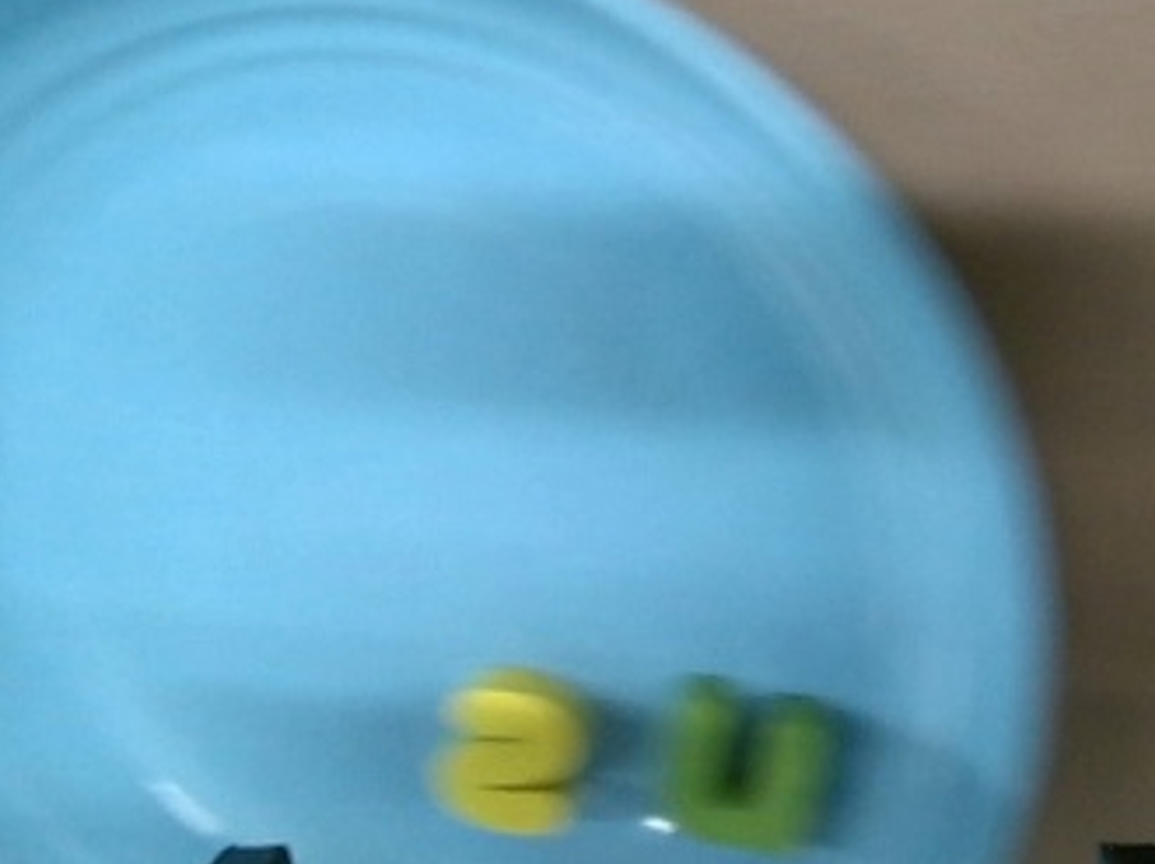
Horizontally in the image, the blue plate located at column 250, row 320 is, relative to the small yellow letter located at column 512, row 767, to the left.
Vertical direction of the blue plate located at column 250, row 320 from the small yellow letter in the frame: up
